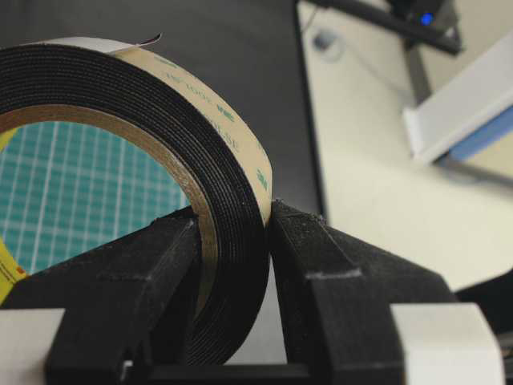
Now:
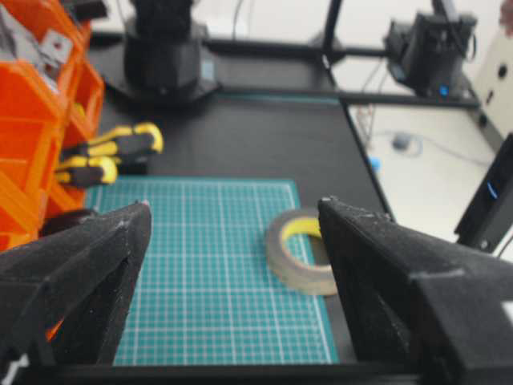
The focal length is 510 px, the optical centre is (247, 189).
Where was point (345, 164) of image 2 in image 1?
[273, 96]
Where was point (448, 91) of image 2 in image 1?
[431, 20]
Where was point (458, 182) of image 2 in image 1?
[367, 104]
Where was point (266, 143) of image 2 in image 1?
[163, 27]
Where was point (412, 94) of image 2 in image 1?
[383, 8]
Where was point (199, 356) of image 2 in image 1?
out of view
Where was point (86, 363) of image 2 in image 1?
on the gripper
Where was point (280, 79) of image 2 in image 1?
out of view
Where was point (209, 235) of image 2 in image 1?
[18, 184]
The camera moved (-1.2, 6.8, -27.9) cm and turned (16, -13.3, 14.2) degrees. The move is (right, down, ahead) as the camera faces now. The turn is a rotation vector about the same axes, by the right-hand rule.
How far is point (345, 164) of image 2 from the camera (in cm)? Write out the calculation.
Same point in image 1: (273, 96)
Lens distortion: small
With the camera's turn undone = (273, 96) rotated by (-16, 13.3, -14.2) degrees = (387, 219)
Disparity in y = 219 - 164 = 55 px
Pixels from centre = 219 - 189 = 30 px
Depth = (focal length * move down - pixels from centre * move ahead) / disparity = (510 * 6.8 - 30 * (-27.9)) / 55 = (3468 - (-837)) / 55 = 4305 / 55 = 78.3 cm
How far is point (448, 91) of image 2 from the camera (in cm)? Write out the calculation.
Same point in image 1: (431, 20)
Lens distortion: small
With the camera's turn undone = (431, 20) rotated by (-16, 13.3, -14.2) degrees = (527, 102)
Disparity in x = 527 - 448 = 79 px
Pixels from centre = 527 - 247 = 280 px
Depth = (focal length * move right - pixels from centre * move ahead) / disparity = (510 * (-1.2) - 280 * (-27.9)) / 79 = (-612 - (-7812)) / 79 = 7200 / 79 = 91.1 cm
